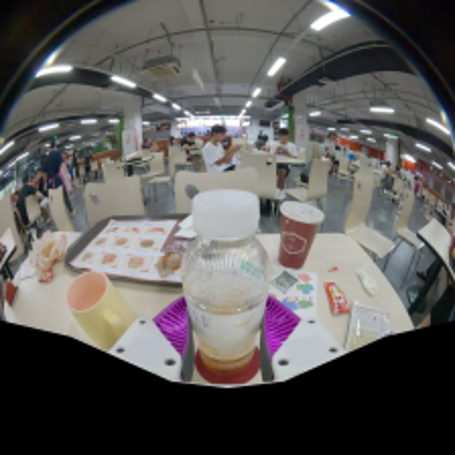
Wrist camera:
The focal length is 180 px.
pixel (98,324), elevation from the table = 6.3 cm
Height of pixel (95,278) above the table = 7.6 cm
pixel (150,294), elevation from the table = 0.0 cm
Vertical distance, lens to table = 25.2 cm
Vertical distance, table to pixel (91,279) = 7.3 cm
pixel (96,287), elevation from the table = 5.8 cm
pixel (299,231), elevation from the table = 9.4 cm
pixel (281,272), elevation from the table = 0.0 cm
